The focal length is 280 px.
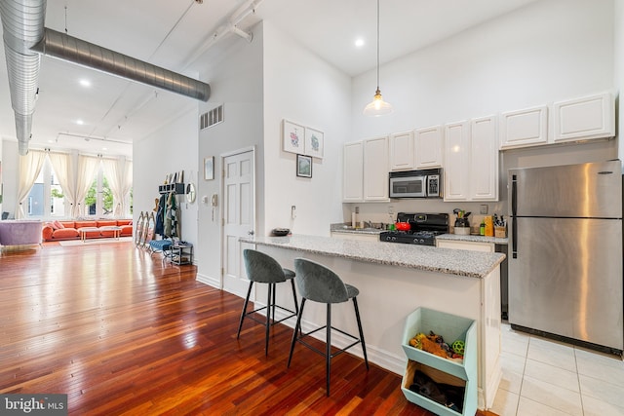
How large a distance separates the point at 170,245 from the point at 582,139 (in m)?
7.04

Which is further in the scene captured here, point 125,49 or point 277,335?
point 125,49

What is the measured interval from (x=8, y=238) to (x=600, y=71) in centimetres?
1232

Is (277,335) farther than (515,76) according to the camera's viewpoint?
No

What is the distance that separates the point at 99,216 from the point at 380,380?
13230 mm

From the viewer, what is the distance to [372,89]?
15.5ft

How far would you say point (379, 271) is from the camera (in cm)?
220

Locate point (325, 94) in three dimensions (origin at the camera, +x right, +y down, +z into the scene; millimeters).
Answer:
(211, -1829, 4426)

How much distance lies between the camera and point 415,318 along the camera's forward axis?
1.89 metres

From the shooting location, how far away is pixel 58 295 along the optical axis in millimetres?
3889

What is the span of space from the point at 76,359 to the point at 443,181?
4376 millimetres

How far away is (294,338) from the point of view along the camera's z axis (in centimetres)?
215

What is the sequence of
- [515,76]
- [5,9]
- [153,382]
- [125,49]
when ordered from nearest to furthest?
[153,382] < [5,9] < [515,76] < [125,49]

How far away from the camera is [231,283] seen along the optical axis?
4.06m

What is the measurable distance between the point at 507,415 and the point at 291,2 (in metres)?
4.21

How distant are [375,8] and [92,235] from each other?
11370mm

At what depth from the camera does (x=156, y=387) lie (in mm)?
1959

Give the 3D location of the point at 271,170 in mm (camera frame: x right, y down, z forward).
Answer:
(-527, -496, 3598)

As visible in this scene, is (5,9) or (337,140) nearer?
(5,9)

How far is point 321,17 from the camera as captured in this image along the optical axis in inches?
135

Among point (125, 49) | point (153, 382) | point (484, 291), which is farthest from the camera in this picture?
point (125, 49)

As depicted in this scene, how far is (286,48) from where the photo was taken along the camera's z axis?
379 cm

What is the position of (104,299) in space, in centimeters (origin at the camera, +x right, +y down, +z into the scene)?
(-283, 125, 376)
